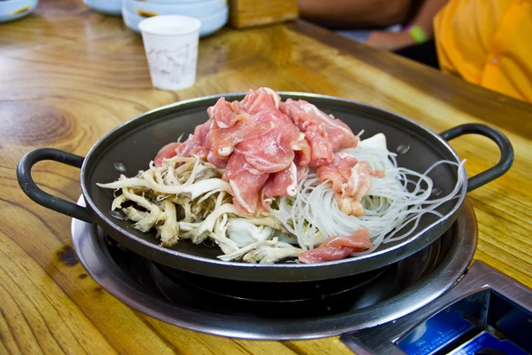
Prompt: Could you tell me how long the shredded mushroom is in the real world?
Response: 15.4 centimeters

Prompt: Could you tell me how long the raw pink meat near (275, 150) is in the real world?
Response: 15.6 centimeters

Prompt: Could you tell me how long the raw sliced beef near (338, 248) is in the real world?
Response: 5.0 centimeters

